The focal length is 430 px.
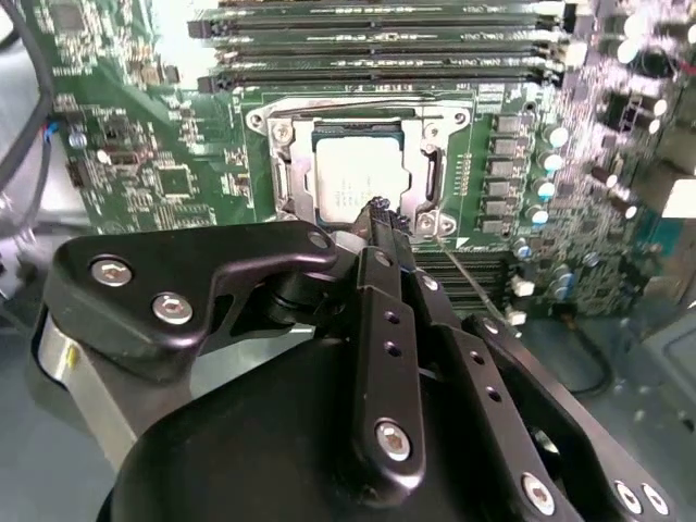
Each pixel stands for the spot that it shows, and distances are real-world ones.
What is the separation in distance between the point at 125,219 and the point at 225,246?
0.165m

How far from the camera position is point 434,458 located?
0.071 m

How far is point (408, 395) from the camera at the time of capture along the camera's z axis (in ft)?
0.236

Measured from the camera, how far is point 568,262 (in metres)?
0.239

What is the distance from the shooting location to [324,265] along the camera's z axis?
4.23 inches

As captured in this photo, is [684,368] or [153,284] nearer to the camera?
[153,284]

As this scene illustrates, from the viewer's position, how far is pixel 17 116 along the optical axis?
21.2cm

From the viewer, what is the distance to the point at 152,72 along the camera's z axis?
7.41 inches

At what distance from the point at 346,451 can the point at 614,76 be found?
20.5cm

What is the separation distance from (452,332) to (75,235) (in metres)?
0.241

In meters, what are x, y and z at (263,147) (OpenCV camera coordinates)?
(-0.039, -0.053, 0.207)

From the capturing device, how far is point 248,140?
0.205m

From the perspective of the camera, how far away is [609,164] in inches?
8.21

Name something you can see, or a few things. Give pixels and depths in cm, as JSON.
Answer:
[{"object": "pale silver-topped square cpu", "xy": [356, 177], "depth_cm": 20.6}]

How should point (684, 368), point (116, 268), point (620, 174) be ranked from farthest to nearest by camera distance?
point (620, 174), point (684, 368), point (116, 268)

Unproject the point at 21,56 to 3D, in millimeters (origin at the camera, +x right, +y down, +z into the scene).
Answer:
(-150, -94, 197)

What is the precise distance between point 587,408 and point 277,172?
186 millimetres

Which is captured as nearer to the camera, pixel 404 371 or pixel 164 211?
pixel 404 371
